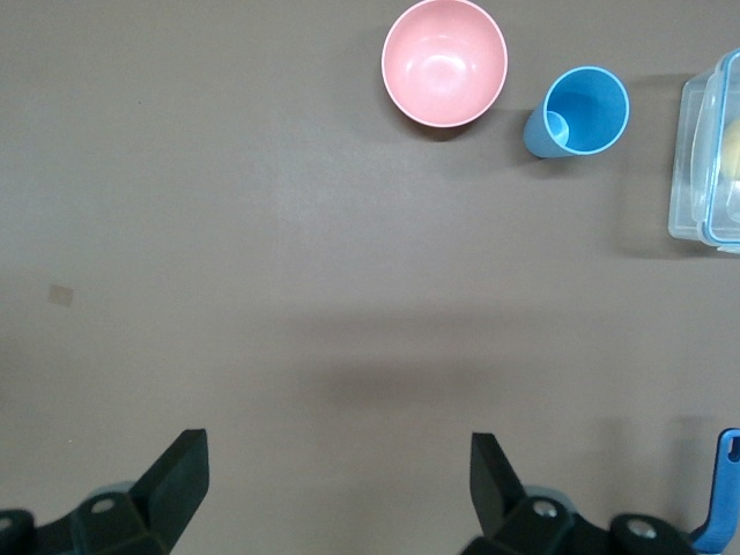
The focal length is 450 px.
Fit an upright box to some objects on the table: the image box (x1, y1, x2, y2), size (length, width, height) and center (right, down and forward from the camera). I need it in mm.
- blue cup: [524, 66, 629, 158], [86, 81, 104], [212, -170, 486] mm

